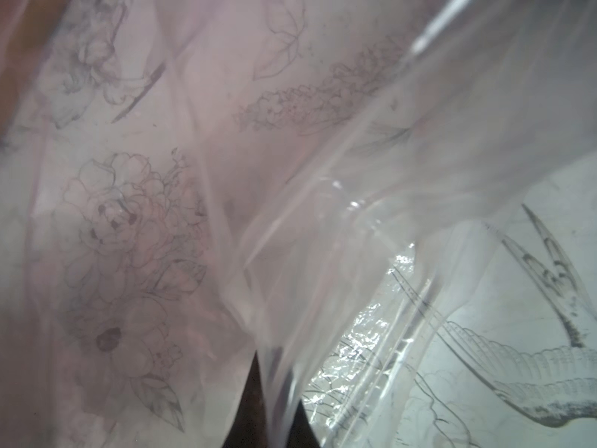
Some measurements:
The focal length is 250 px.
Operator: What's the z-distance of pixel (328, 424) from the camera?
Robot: around 16.5cm
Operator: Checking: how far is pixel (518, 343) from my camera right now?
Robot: around 16.2cm
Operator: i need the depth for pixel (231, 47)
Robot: around 18.2cm
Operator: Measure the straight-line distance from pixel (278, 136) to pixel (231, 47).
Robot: around 7.5cm
